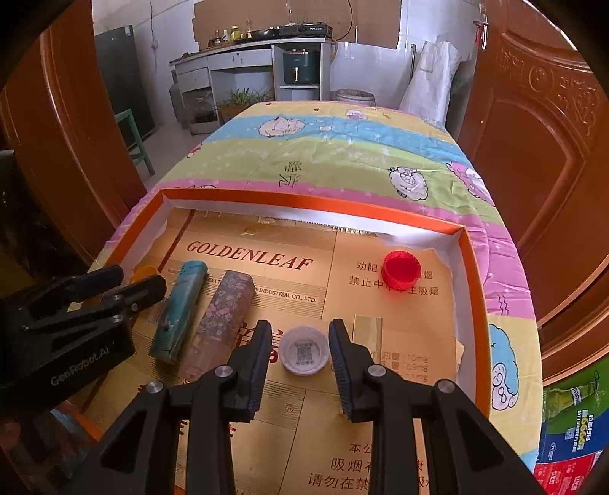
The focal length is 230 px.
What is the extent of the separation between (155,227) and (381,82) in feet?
6.548

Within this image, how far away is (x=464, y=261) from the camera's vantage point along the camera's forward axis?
15.4 cm

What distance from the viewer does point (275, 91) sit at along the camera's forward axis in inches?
53.87

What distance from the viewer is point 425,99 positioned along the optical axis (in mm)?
937

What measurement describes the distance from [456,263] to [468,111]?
953 mm

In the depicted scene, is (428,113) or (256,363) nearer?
(256,363)

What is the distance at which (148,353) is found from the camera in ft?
0.446

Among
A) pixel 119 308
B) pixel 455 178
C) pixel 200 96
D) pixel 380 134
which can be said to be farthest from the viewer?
pixel 200 96

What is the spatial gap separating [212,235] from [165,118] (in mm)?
2789

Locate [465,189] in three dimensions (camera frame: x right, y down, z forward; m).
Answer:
(0.225, -0.106, 0.252)

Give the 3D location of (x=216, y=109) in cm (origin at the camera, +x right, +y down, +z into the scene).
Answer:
(-67.3, -122.4, 143.8)

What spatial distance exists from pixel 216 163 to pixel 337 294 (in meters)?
0.258

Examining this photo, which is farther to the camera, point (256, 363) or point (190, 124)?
point (190, 124)

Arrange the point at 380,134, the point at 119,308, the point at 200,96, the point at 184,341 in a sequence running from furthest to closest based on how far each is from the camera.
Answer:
the point at 200,96, the point at 380,134, the point at 184,341, the point at 119,308

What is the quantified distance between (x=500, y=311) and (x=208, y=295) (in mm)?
250

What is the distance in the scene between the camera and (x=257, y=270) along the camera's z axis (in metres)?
0.180

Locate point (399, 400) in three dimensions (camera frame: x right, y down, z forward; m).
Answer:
(0.031, 0.043, 0.061)

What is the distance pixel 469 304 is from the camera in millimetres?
138

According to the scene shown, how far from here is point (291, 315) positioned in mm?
156

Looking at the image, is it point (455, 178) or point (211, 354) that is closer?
point (211, 354)

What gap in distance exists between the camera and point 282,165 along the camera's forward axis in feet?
0.908

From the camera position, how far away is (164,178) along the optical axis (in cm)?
28.9

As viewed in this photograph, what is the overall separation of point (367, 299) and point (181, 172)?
0.306 meters
